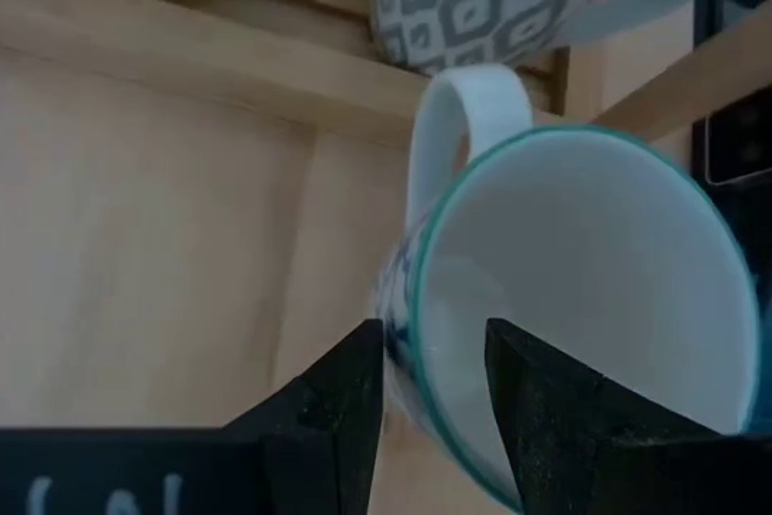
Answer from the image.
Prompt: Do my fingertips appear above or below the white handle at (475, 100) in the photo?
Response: In the photo, the fingertips are below the white handle at (475, 100).

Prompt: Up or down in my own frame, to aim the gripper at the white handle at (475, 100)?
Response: It's up.

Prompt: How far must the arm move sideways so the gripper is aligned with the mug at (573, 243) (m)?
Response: 0.041m right.

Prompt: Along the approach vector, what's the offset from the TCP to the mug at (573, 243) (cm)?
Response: Around 3.2cm to go.

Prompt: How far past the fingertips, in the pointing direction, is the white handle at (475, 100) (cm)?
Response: Still 2.5cm.

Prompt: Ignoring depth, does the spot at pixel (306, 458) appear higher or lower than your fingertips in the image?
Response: The spot at pixel (306, 458) is lower in the image.

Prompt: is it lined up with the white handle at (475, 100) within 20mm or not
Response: Nope.

